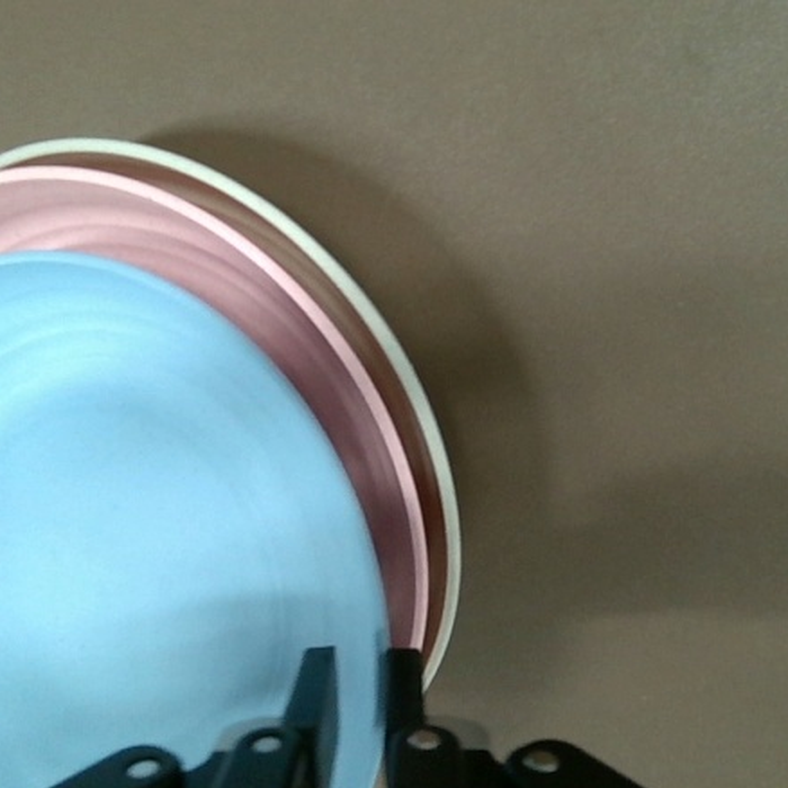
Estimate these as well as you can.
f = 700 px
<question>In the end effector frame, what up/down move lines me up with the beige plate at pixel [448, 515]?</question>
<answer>Offset is 1.4 inches up.</answer>
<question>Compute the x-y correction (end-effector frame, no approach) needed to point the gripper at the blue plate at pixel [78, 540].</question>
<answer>3.2 inches left and 1.0 inches up to line up with the blue plate at pixel [78, 540].</answer>
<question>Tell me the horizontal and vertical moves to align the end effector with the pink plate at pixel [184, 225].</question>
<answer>Just 1.7 inches left and 4.3 inches up.</answer>
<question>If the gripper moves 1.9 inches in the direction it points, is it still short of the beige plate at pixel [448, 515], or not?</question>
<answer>no</answer>
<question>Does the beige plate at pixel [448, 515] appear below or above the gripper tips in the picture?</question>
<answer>In the picture, the beige plate at pixel [448, 515] is above the gripper tips.</answer>
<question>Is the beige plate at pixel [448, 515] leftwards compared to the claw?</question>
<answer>no</answer>
